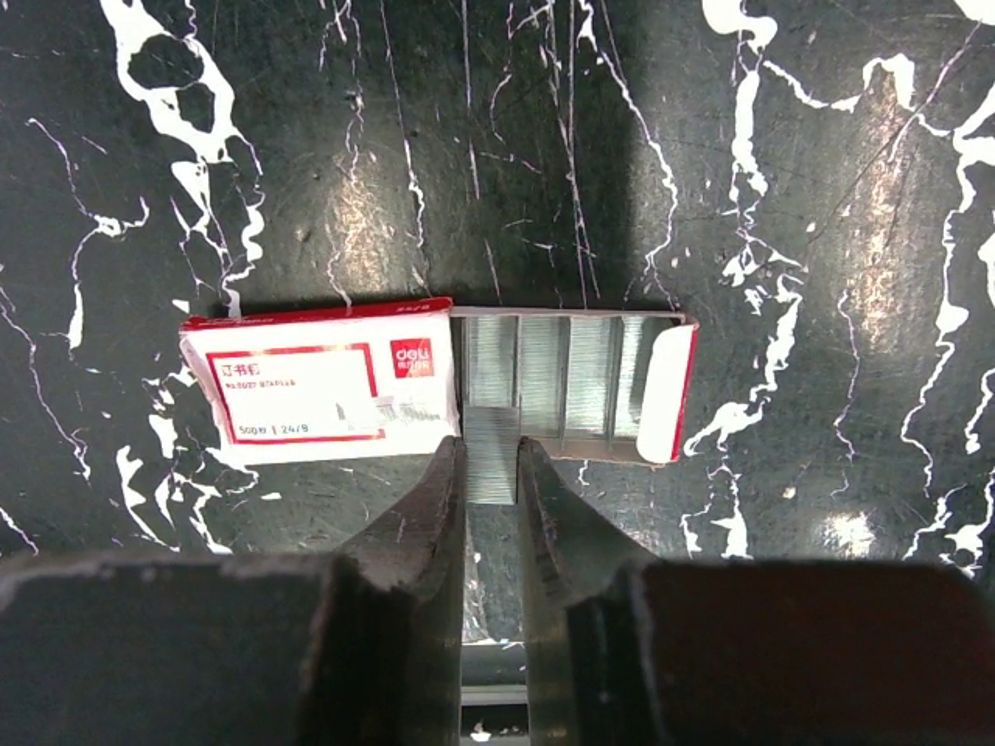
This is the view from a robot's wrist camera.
Input: Does the red-and-white box have a width larger than 7cm?
Output: No.
Input: Tell me the actual length of the red-and-white box.
Output: 6.4cm.
